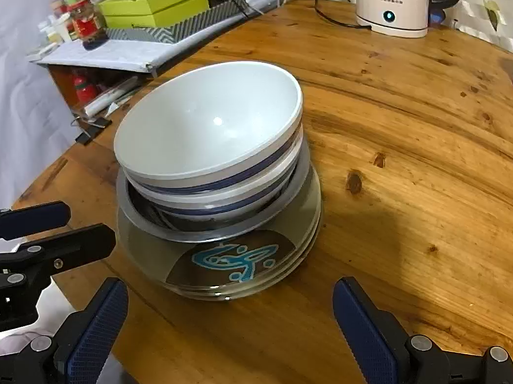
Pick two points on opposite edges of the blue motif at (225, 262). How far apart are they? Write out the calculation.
Actual size ≈ 5.0 cm
Edge pixels: (192, 262), (274, 263)
Apparent size = √((274 − 192)² + (263 − 262)²) = 82 px
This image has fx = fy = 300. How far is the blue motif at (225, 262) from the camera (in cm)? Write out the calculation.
Distance from the camera = focal length × actual size ÷ apparent size = 300 × 5.0 ÷ 82 = 18.3 cm
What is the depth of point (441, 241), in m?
0.185
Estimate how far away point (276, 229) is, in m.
0.188
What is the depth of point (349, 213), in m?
0.219
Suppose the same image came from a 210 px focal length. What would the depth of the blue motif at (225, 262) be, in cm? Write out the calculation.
Distance from the camera = focal length × actual size ÷ apparent size = 210 × 5.0 ÷ 82 = 12.8 cm
